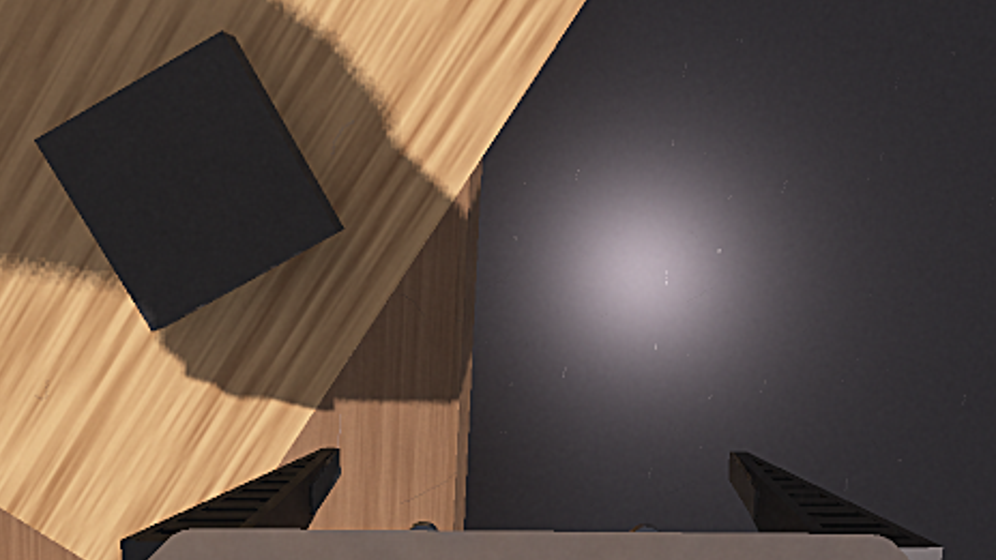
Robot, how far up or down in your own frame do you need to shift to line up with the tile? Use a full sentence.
The TCP, moving up or down in the tool frame to center on the tile, needs to go 67 millimetres up.
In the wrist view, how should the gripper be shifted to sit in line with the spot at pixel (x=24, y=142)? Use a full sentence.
In the plane perpendicular to the gripper's axis, the tool must move to align with the spot at pixel (x=24, y=142) by 134 millimetres left and 77 millimetres up.
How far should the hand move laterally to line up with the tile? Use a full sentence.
Compared with the fingertips, the tile sits off to the side by 87 millimetres left.
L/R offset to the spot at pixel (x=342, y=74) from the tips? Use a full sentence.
The lateral offset of the spot at pixel (x=342, y=74) from the gripper fingertips is 50 millimetres left.
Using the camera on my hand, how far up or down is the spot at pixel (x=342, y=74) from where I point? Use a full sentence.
In the eye-in-hand camera, the up/down gap between the gripper's aim and the spot at pixel (x=342, y=74) is 94 millimetres up.
